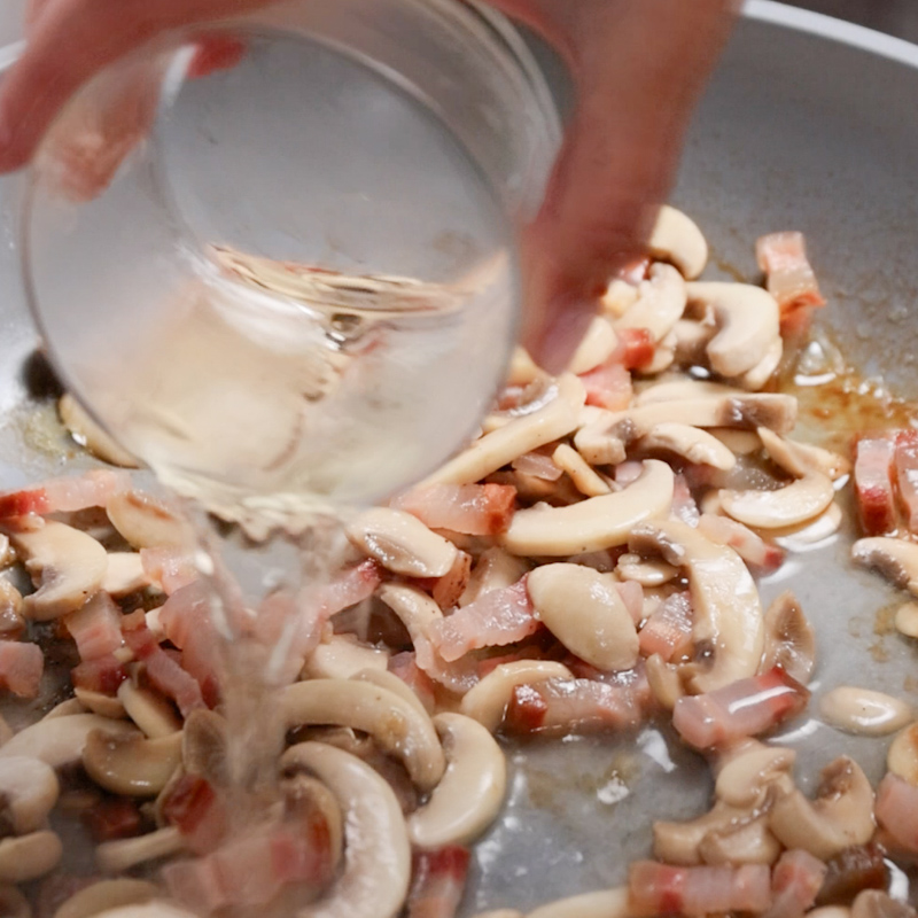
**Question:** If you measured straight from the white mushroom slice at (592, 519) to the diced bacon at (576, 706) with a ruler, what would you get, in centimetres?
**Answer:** 4.6cm

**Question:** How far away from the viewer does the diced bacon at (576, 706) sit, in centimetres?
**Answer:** 33.8cm

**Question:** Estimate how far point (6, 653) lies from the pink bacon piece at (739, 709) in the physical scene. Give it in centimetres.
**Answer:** 14.7cm

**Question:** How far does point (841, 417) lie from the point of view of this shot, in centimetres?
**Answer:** 41.0cm

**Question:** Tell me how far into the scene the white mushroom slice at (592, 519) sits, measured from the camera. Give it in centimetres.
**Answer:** 36.6cm

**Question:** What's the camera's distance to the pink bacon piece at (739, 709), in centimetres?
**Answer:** 33.5cm

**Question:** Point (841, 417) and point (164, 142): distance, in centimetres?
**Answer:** 18.7cm

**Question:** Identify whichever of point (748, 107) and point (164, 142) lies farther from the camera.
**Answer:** Point (748, 107)

